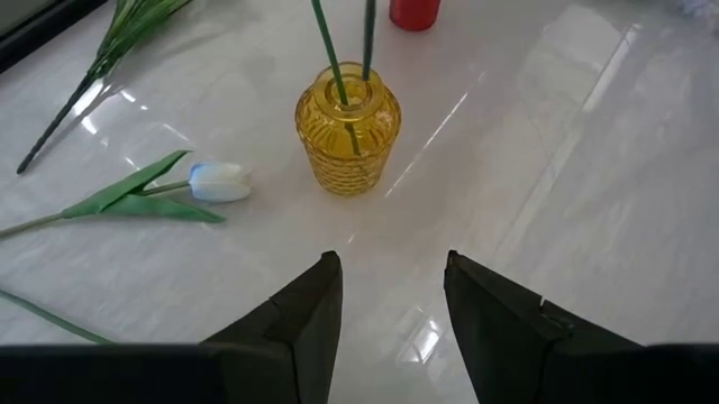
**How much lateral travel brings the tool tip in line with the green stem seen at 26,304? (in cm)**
25.7 left

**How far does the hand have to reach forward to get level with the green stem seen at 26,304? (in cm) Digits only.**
12.6

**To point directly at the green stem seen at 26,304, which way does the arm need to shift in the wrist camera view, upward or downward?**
down

